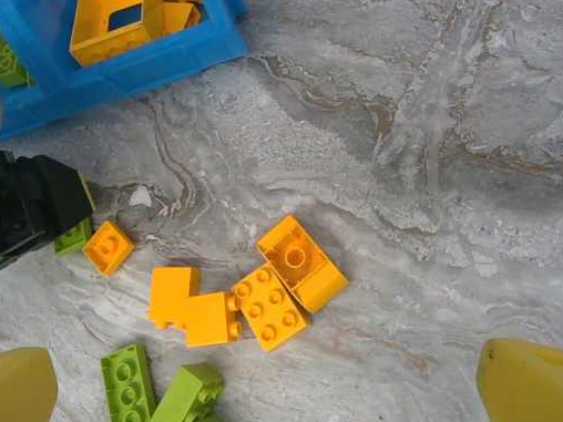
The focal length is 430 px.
> In the picture, does the studded green brick seen at 79,238 sit to the left or to the right of the jaws of the gripper?
Left.
> If we drive the gripper forward 100 millimeters, do the fingertips stop short of the point where they'd be even with the studded green brick seen at 79,238? Yes or no?
Yes.
